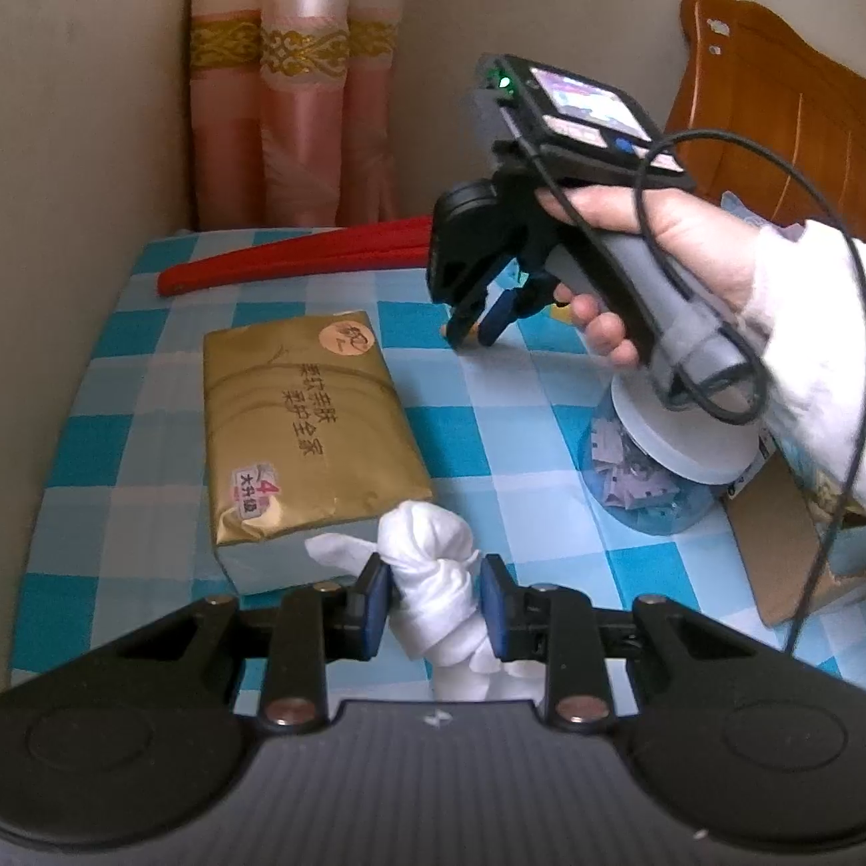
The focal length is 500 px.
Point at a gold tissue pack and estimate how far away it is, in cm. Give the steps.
Position in the image: (310, 446)
Edge pixels: (207, 467), (410, 431)
Span in pixels = sqrt((410 - 207)^2 + (467 - 431)^2) = 206 px
True span ≈ 9.0 cm
Distance = focal length * true span / span in pixels = 500 * 9.0 / 206 = 21.8 cm
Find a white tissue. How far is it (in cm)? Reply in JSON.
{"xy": [429, 551], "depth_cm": 13.5}
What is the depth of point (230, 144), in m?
0.450
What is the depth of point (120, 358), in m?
0.296
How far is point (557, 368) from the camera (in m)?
0.358
